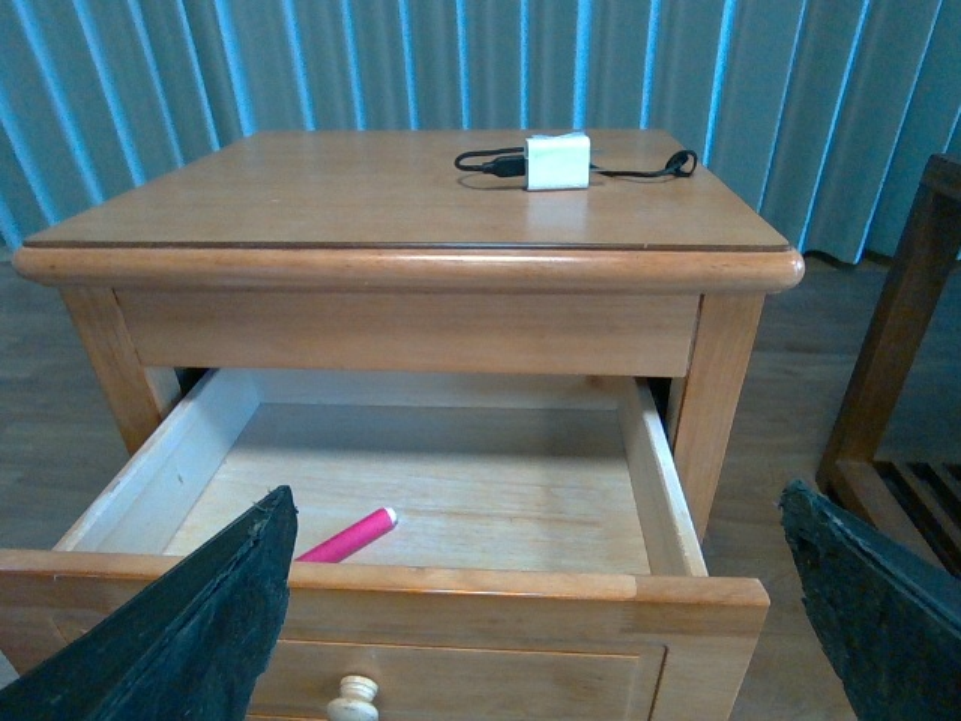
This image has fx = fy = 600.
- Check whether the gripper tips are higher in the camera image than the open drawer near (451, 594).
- Yes.
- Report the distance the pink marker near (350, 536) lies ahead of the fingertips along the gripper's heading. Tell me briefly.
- About 22.1 cm.
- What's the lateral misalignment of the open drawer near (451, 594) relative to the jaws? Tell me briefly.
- 2.1 cm to the left, roughly.
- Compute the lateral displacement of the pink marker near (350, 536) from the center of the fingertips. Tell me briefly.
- From here, 9.9 cm to the left.
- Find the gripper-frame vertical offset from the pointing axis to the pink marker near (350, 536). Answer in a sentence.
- It's 23.6 cm down.
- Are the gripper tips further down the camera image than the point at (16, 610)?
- No.
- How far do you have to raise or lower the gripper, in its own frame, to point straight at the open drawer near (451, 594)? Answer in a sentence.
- It's 13.5 cm down.
